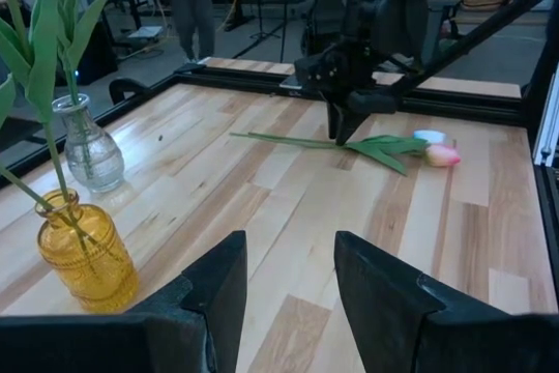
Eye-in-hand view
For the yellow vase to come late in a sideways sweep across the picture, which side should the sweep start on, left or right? Right
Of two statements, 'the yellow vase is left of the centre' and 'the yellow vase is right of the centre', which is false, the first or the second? The second
